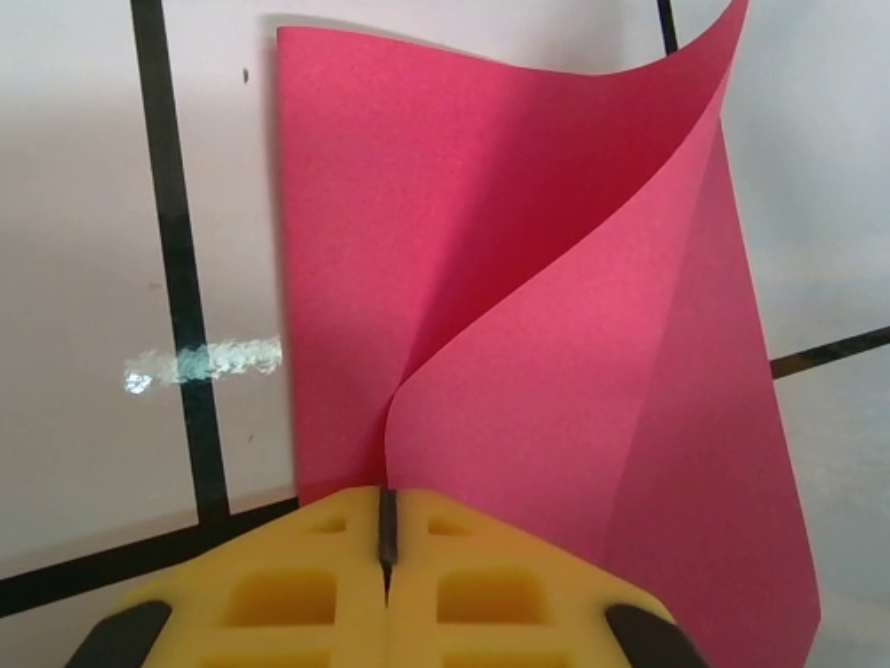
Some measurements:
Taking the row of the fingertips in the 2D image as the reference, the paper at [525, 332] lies above it.
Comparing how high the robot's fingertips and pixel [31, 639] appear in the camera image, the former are higher.
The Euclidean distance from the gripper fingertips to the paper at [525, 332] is 35 millimetres.
